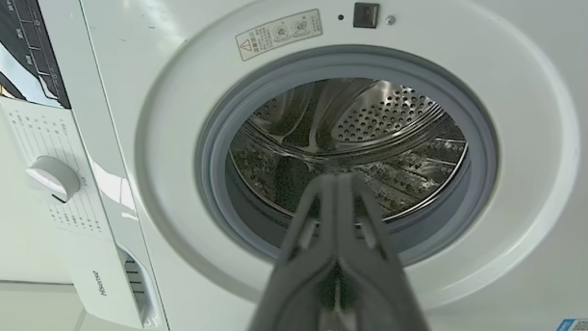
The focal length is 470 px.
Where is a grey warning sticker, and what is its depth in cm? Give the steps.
Position in the image: (297, 27)
Endpoints: (237, 47), (319, 20)
Span in the image = √((319 - 237)² + (47 - 20)²) = 86 px
Actual span ≈ 8.0 cm
Distance from the camera = focal length · actual span / span in the image = 470 · 8.0 / 86 = 43.7 cm
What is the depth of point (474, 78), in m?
0.464
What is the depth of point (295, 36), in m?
0.436
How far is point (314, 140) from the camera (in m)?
0.934
